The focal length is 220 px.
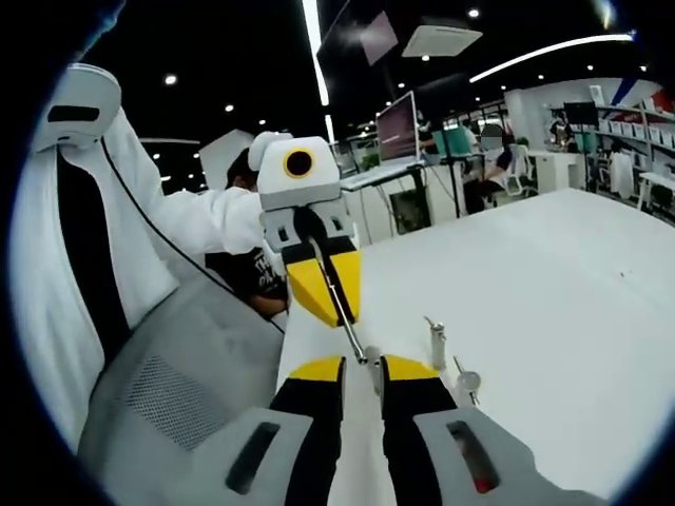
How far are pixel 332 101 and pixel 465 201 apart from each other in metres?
3.528

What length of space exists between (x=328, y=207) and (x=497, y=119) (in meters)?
6.129

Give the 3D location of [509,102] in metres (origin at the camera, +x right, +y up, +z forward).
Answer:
(3.877, 3.808, 3.435)

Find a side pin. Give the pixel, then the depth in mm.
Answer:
(466,381), 129 mm

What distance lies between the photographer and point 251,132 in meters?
4.141

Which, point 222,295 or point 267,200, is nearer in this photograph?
point 267,200

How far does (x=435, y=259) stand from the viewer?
17.10 inches

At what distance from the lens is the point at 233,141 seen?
3.804 meters

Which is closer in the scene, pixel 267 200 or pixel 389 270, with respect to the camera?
pixel 267 200

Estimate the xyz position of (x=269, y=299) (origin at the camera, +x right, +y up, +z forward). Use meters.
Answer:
(-0.332, -0.172, 0.836)

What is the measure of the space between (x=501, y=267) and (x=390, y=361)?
347mm

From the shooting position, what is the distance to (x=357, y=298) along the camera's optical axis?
127 mm

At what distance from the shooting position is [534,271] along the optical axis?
0.291m

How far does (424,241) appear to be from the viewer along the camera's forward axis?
529mm

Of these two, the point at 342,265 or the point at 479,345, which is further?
the point at 479,345

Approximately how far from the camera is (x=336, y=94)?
354.9 cm

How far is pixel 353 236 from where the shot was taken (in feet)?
0.585

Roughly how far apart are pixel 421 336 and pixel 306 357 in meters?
0.160

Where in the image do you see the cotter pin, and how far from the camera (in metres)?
(341, 311), 0.121 metres
